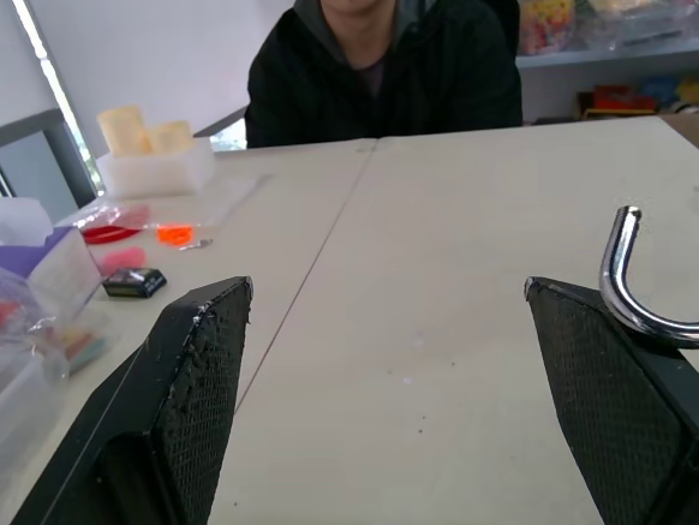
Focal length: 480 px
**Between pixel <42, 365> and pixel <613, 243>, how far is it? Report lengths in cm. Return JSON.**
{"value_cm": 29.6}

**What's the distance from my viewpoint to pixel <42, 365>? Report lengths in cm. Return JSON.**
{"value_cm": 26.7}

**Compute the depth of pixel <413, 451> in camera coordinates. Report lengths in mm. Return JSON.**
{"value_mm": 232}

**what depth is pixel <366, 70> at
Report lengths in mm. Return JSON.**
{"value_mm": 790}

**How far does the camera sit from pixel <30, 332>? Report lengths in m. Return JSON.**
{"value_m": 0.286}

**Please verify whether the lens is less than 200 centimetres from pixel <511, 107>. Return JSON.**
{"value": true}

